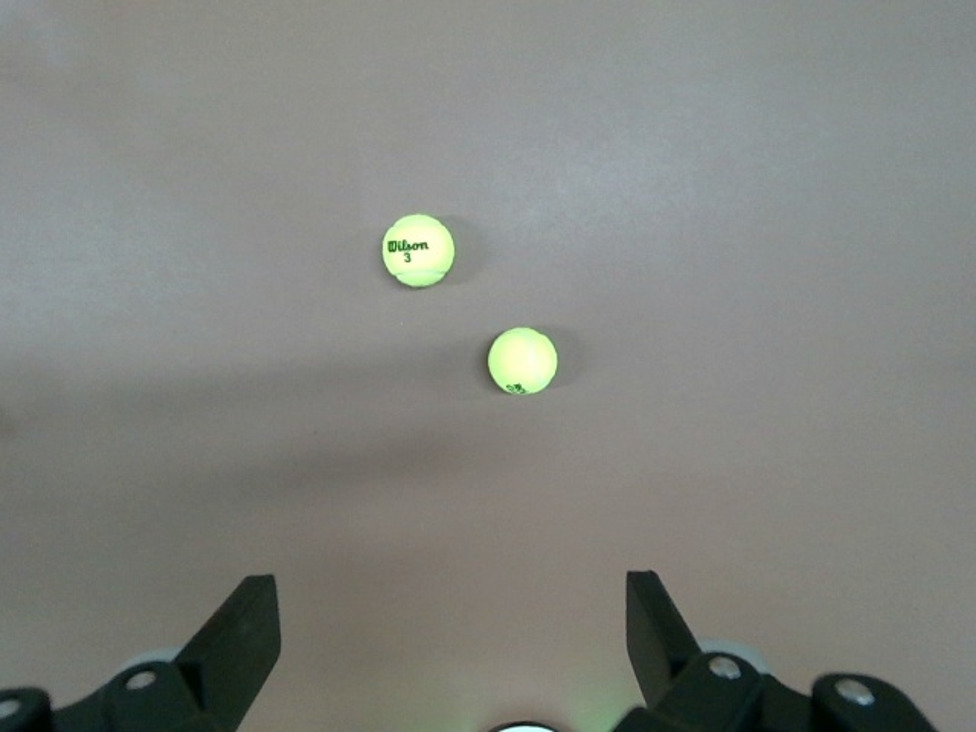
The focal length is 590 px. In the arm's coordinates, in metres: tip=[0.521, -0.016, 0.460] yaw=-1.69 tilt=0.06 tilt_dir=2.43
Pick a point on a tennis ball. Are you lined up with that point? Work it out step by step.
Tennis ball: at (418, 244)
Where the gripper would land: (491, 357)
Offset right in the image ≈ -0.065 m
Offset up in the image ≈ 0.108 m
Image right, in the arm's axes = (cos(yaw), sin(yaw)) = (cos(-1.69), sin(-1.69)) = (-0.119, -0.993)
Image up, in the arm's axes = (-sin(yaw), cos(yaw)) = (0.993, -0.119)
Move = offset right * image right + offset up * image up = -0.065 * (-0.119, -0.993) + 0.108 * (0.993, -0.119) = (0.115, 0.052) m
Goal = tip + move = (0.521, -0.016) + (0.115, 0.052) = (0.636, 0.036) m
Distance to move = sqrt(0.115^2 + 0.052^2) = 0.126 m
Lined up (within 0.02 m)? 0.126 >= 0.02, so no
